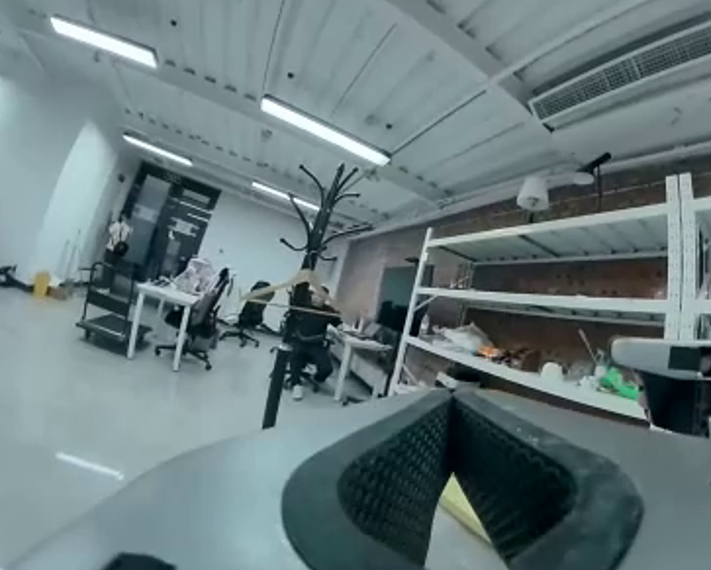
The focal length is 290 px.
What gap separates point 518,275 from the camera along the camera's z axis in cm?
224.4

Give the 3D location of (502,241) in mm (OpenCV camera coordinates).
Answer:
(1023, -297, 1882)

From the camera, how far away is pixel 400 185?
3504 mm

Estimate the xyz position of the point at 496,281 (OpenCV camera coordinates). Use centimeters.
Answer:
(126.8, -1.8, 247.4)

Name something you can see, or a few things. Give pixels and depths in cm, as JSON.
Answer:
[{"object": "rack", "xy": [318, 232], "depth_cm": 119.9}]

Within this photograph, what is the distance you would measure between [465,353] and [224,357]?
11.534ft

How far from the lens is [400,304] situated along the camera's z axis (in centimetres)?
333.7

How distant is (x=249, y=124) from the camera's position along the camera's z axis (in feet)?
11.555

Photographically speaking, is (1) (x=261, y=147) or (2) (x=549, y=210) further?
(1) (x=261, y=147)

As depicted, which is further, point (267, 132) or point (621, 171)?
point (267, 132)

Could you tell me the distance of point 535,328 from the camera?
1.977 m

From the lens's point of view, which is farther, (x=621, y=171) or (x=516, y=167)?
(x=516, y=167)

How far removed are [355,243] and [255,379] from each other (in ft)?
11.881

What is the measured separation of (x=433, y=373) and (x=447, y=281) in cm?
101.2

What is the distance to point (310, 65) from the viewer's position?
2.127 meters

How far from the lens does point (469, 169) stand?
2.929 metres

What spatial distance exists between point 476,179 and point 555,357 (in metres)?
2.218

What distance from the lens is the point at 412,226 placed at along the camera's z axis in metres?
4.345
